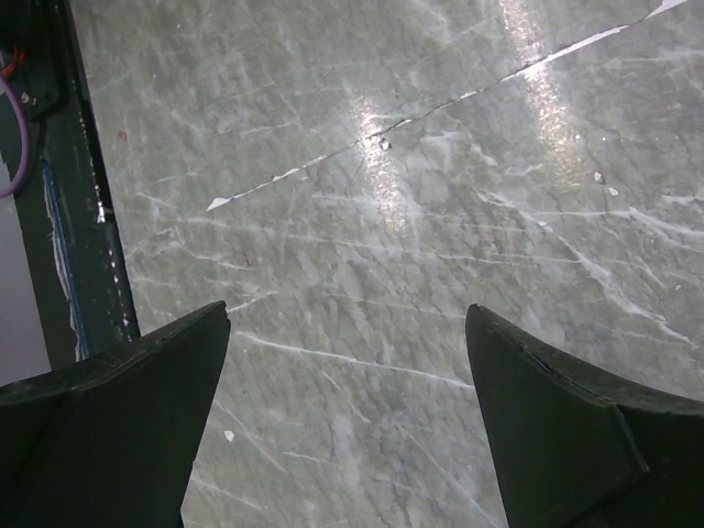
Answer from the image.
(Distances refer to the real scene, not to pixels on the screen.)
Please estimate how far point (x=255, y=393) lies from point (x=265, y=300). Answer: 7.0 centimetres.
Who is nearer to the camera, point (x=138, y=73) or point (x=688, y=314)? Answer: Point (x=688, y=314).
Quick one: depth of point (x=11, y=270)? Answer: 44.1 centimetres.
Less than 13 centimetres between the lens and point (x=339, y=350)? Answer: No.
